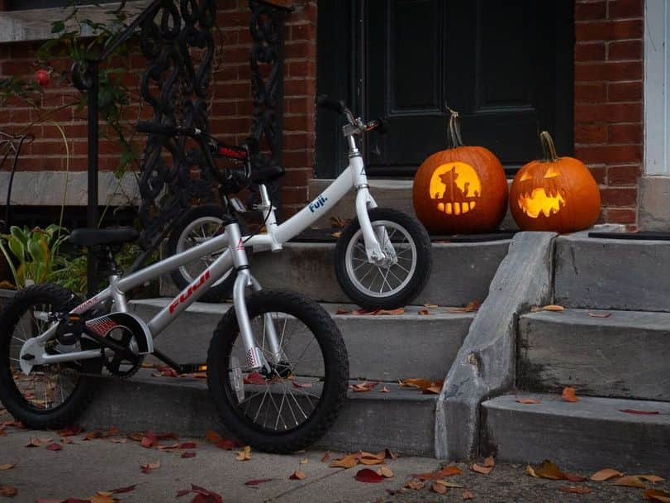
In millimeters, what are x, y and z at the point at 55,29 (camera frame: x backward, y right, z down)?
(-6073, -1634, -1298)

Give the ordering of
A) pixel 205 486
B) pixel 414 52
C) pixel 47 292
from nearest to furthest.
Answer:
pixel 205 486
pixel 47 292
pixel 414 52

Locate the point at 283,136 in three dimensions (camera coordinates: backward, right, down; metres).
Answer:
(-5.78, -0.28, -0.63)

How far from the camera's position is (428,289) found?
4665mm

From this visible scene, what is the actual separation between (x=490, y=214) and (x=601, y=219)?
1.97ft

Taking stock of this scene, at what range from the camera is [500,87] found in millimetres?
5642

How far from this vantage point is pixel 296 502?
3.21 m

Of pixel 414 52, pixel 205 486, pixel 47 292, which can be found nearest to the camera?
pixel 205 486

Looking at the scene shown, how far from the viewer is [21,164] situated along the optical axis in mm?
6735

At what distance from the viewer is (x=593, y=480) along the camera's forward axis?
3.39 m

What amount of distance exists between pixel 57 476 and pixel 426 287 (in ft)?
6.07

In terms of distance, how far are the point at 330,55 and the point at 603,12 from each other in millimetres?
1589

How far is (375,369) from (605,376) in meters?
0.93

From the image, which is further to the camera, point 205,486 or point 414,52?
point 414,52

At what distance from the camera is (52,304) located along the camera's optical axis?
440 centimetres

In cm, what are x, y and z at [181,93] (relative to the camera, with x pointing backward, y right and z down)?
(-529, -78, -80)

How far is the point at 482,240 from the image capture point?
466 centimetres

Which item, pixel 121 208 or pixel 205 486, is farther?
pixel 121 208

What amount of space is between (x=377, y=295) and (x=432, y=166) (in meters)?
0.80

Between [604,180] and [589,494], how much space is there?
2.21 metres

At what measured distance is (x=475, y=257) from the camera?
4.58 m

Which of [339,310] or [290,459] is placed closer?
[290,459]

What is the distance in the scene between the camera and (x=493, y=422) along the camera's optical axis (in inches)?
143
